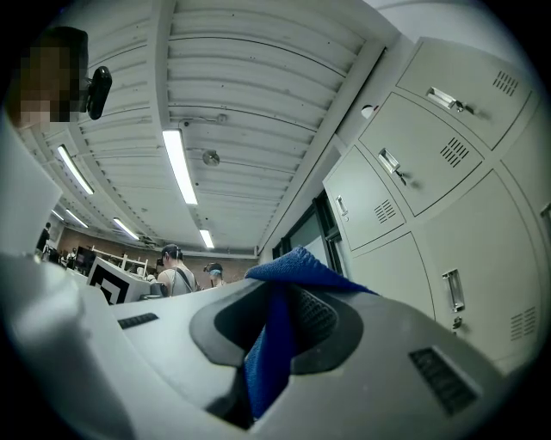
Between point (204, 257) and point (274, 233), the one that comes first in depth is point (274, 233).
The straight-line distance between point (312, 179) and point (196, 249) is 15.2 feet.
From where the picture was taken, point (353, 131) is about 3.4 feet away.
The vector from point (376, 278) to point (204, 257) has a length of 17.4 feet.
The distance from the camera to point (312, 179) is 5.7 feet.
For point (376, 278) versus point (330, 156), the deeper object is point (330, 156).
